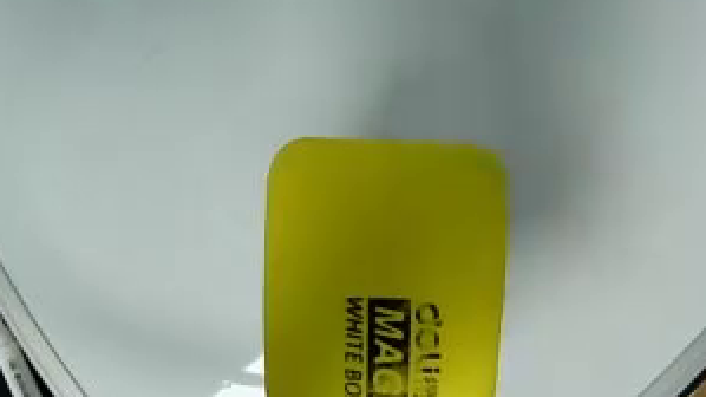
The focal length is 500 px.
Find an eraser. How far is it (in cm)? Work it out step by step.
Location: (386, 355)
Opposite edges: (262, 369), (495, 379)
Apparent span = √((495 - 262)² + (379 - 369)²) = 233 px
True span ≈ 4.5 cm
Distance = focal length · true span / apparent span = 500 · 4.5 / 233 = 9.7 cm
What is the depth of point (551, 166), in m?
0.197
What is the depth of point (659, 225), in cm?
19.8
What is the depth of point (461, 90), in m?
0.196
